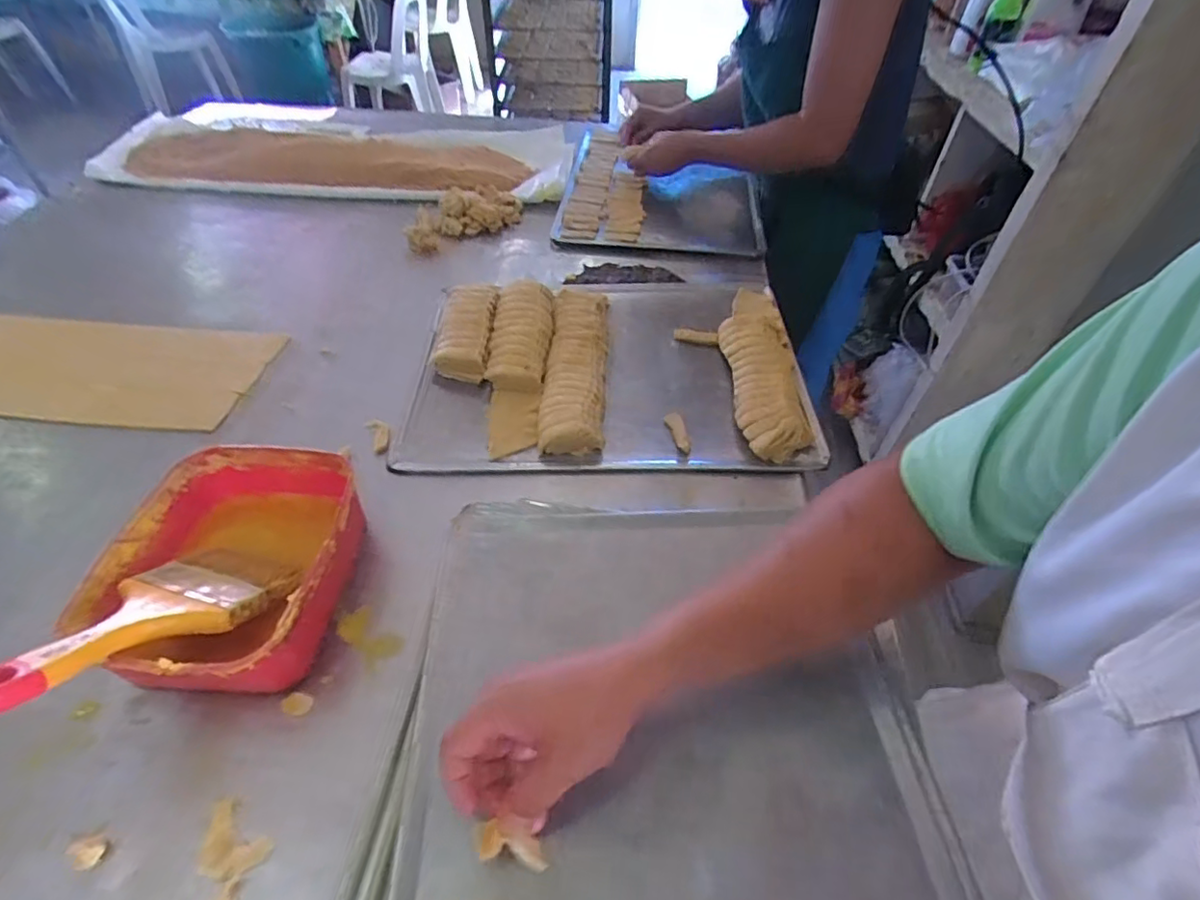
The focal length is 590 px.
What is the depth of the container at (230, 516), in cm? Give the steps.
Edges: (86, 574), (352, 572)
Actual size ≈ 21.8 cm
Size in pixels = sqrt((352 - 86)^2 + (574 - 572)^2) = 266 px
Distance from the camera = focal length * actual size / size in pixels = 590 * 21.8 / 266 = 48.4 cm
